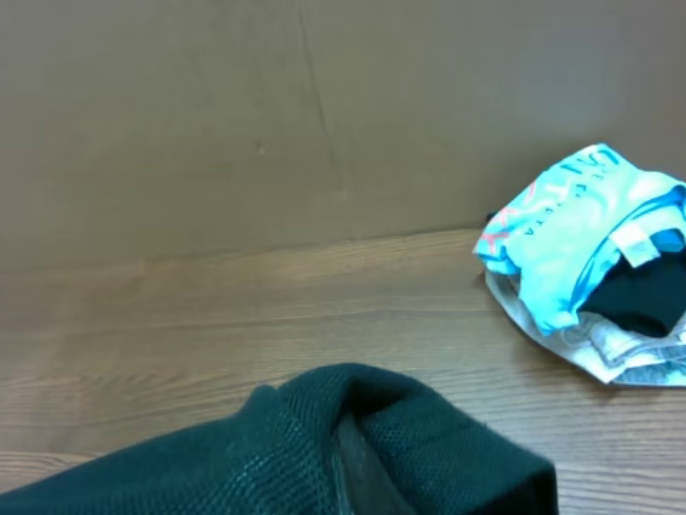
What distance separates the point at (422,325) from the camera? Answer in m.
~0.670 metres
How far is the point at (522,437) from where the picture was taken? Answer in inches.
~21.4 inches
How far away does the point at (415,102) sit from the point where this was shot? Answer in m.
~0.596 metres
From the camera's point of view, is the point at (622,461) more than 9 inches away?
yes
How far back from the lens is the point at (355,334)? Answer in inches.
~26.9 inches
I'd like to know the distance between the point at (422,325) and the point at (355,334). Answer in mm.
~97 millimetres
